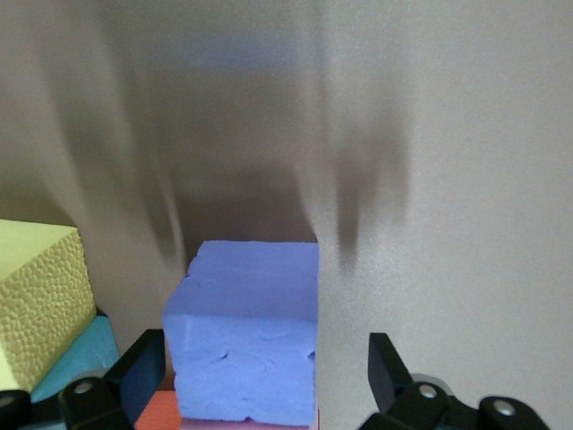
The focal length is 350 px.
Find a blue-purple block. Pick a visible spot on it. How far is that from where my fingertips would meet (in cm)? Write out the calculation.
Where the fingertips would meet: pixel (267, 350), depth ≈ 16.4 cm
Blue-purple block: pixel (246, 332), depth ≈ 12.8 cm
Forward = object depth - fingertip depth = 12.8 - 16.4 = -3.6 cm
Right of the fingertips ≈ -0.5 cm
Down from the fingertips ≈ -2.0 cm
Total distance = sqrt(forward^2 + right^2 + down^2) = sqrt((-3.6)^2 + (-0.5)^2 + (-2.0)^2) = 4.1 cm
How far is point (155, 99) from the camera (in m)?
0.152
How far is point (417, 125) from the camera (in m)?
0.150
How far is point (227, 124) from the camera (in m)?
0.155
